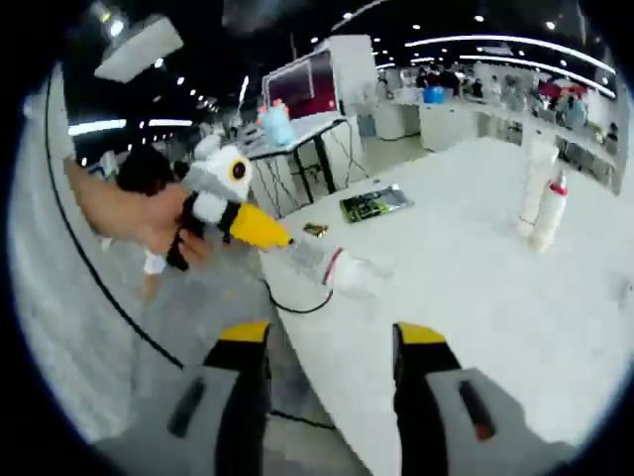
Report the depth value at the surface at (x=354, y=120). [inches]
Looks like 74 in.
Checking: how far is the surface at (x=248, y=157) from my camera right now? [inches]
The camera is 21 in from the surface at (x=248, y=157).
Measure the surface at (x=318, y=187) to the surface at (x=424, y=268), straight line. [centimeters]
My estimate is 206 cm.
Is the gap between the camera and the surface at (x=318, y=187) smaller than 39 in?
No.
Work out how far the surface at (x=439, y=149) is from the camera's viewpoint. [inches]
Somewhere near 101 in.
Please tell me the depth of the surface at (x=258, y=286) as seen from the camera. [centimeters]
I'd estimate 35 cm.
